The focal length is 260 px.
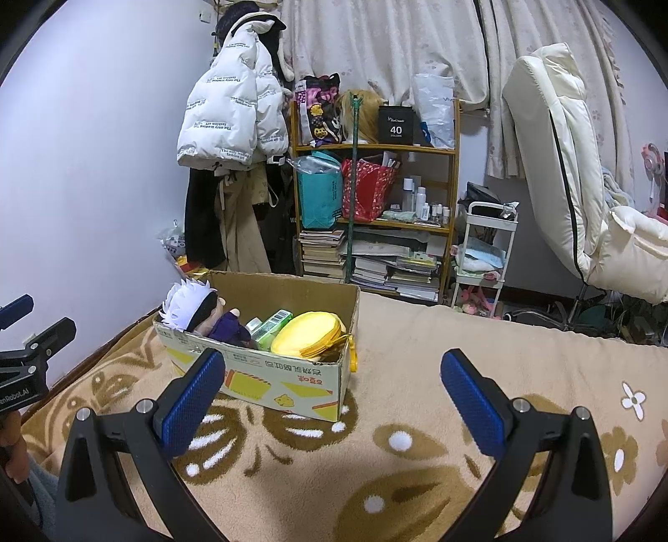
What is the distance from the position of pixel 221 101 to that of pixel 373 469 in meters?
1.038

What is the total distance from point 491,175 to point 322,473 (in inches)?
49.01

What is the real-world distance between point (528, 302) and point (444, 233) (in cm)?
75.0

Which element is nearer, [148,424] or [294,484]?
[148,424]

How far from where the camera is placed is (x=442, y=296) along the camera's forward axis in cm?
110.0

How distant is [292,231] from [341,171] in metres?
0.397

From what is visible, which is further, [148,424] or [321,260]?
[321,260]

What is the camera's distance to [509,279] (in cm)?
119.0

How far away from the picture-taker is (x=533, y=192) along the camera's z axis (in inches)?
30.69

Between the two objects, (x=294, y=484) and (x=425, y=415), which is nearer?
(x=294, y=484)

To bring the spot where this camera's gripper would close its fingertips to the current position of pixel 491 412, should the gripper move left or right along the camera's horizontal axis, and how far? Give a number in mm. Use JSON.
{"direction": "right", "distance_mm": 48}

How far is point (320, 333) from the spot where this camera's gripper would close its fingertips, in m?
0.141

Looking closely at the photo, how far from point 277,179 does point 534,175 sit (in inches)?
46.62

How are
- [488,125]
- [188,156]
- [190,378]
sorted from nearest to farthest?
[190,378] → [188,156] → [488,125]

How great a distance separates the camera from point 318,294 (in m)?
0.357

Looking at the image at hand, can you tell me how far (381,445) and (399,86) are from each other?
1.212 meters

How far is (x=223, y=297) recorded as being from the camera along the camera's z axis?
1.313 feet

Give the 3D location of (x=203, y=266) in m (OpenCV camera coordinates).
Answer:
(-0.603, -0.049, 1.103)

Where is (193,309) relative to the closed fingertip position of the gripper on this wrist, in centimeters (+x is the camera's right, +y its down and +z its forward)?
(-15.7, 0.1, 12.8)

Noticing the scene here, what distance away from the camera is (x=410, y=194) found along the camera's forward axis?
3.455 ft

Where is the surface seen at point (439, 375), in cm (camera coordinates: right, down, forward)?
(15.5, 14.4, 33.4)

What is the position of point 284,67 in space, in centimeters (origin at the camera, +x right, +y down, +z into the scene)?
(-23.4, -102.4, 93.9)

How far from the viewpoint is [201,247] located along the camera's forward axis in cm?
104.5

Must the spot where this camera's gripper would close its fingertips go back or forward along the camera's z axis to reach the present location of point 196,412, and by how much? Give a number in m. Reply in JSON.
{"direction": "back", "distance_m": 0.056}

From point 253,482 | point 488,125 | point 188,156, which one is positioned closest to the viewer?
point 253,482

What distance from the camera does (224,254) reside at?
1.141 meters

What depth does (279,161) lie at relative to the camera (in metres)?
0.978
